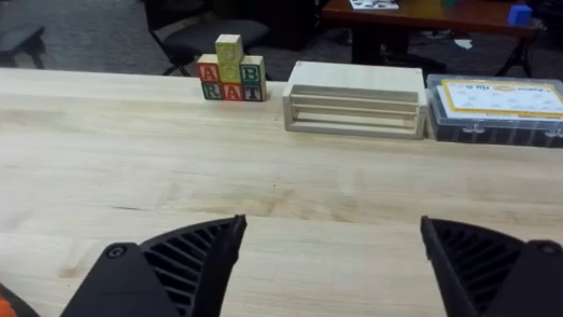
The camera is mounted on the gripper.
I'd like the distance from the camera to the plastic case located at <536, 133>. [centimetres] It's 50.2 centimetres away.
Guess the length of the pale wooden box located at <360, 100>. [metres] Maybe 0.182 metres.
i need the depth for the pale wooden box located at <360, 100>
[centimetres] The pale wooden box located at <360, 100> sits about 52.7 centimetres away.
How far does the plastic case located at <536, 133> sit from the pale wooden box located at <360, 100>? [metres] The distance is about 0.229 metres.
